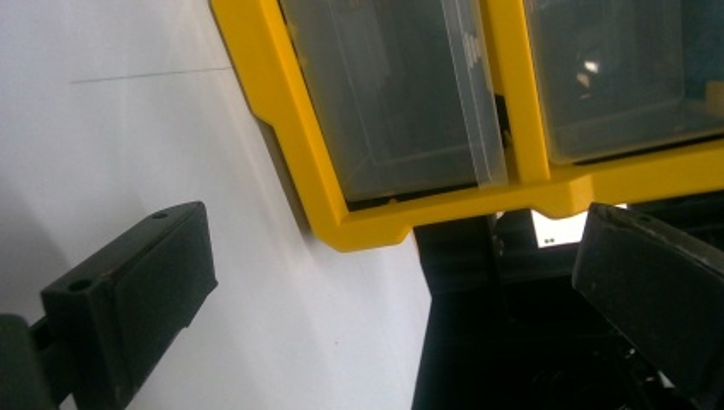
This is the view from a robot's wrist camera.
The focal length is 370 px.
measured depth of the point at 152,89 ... 123 mm
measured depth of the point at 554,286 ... 1188 mm
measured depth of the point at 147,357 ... 68 mm
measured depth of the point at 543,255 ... 1343 mm
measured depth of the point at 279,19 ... 158 mm
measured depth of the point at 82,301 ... 54 mm
